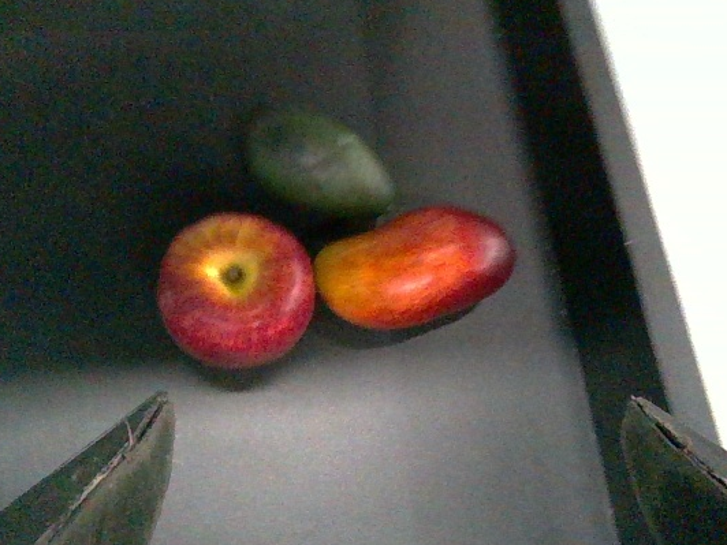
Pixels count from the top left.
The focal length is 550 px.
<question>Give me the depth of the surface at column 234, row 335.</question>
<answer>About 25.3 cm from the camera.</answer>
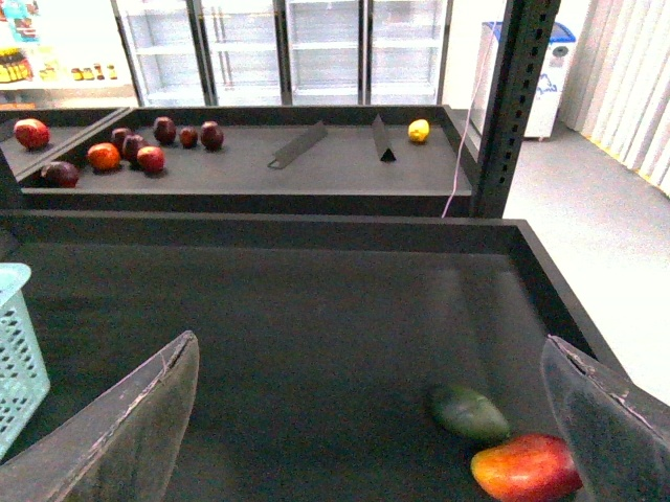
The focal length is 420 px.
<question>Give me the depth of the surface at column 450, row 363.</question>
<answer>About 60.5 cm from the camera.</answer>
